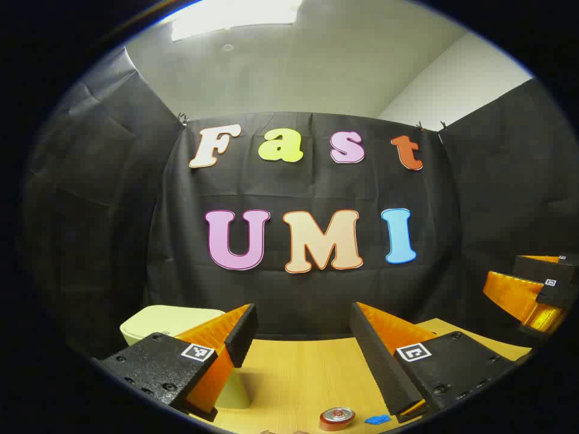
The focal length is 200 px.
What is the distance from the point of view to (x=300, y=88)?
5.220 ft

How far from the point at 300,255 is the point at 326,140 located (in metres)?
0.645

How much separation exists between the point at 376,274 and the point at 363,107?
6.688 ft

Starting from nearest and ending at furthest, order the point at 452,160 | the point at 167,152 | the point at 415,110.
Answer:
the point at 452,160
the point at 167,152
the point at 415,110

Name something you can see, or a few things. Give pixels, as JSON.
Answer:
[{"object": "pop can", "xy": [336, 417]}, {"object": "wooden table", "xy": [295, 380]}, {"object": "pale green bin", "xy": [162, 319]}]

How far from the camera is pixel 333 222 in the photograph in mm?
793

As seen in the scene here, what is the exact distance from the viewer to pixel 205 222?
2.663ft

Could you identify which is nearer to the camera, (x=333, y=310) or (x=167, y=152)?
(x=333, y=310)

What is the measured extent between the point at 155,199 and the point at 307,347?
3.384 feet

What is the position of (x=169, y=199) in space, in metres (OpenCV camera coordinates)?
(-0.622, -0.104, 0.843)

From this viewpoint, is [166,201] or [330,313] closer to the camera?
[330,313]

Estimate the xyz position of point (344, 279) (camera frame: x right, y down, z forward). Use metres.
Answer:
(0.223, 0.296, 0.732)

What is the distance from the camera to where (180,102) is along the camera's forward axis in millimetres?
1662

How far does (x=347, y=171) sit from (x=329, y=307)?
0.703 metres

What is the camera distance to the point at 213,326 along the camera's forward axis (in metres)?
0.100

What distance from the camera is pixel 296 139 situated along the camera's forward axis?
89.2 centimetres

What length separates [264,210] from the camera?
0.813 m

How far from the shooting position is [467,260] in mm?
543
